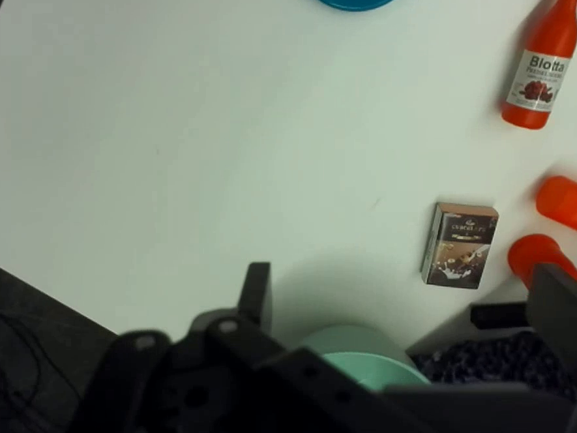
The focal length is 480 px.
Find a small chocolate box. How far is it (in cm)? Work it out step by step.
Position in the image: (463, 224)
Opposite edges: (450, 286), (468, 205)
Size in the image = √((468 − 450)² + (286 − 205)²) = 83 px
Real size ≈ 7.7 cm
Distance from the camera = focal length × real size / size in the image = 480 × 7.7 / 83 = 44.5 cm
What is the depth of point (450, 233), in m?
0.411
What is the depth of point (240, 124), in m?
0.397
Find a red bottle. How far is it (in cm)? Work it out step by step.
Position in the image: (551, 46)
Opposite edges: (526, 45), (569, 61)
Size in the image = √((569 − 526)² + (61 − 45)²) = 46 px
Real size ≈ 3.1 cm
Distance from the camera = focal length × real size / size in the image = 480 × 3.1 / 46 = 32.3 cm
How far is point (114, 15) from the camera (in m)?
0.363
